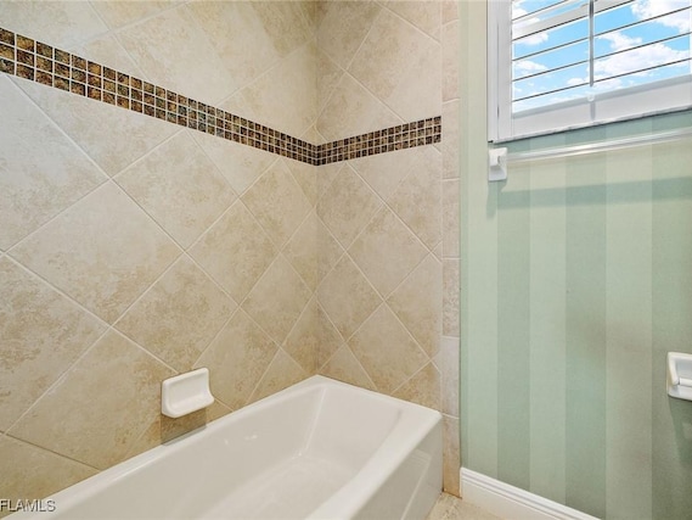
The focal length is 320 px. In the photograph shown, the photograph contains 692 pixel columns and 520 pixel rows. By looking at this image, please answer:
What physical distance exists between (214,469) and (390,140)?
1493 mm

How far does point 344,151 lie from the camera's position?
1604mm

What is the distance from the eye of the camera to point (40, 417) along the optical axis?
90 centimetres

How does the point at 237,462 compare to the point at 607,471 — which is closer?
the point at 607,471

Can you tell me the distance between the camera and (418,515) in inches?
44.4

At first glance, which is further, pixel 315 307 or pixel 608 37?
pixel 315 307

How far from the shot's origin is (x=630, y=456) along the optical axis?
958 millimetres

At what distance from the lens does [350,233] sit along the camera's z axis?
1586 mm

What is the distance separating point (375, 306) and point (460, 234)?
20.4 inches

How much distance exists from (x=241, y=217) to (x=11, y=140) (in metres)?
0.66

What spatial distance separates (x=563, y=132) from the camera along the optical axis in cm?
105

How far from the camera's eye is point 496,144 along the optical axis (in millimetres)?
1182

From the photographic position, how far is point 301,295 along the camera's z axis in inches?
64.9

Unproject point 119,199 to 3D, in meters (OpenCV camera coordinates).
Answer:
(-0.70, -0.19, 1.03)

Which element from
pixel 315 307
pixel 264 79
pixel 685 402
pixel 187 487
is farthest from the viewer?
pixel 315 307

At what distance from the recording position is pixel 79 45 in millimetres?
952

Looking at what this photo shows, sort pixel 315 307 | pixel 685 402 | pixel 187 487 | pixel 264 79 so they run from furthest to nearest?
pixel 315 307 → pixel 264 79 → pixel 187 487 → pixel 685 402

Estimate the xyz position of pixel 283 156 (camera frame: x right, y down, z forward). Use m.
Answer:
(-0.29, -0.49, 1.54)

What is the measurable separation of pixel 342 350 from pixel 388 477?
731 mm

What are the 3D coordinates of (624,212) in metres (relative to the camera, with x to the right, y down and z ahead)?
(0.87, -0.15, 0.96)

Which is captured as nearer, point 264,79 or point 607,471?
point 607,471

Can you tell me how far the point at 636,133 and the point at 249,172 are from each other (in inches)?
54.0

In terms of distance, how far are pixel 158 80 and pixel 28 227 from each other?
1.98 ft
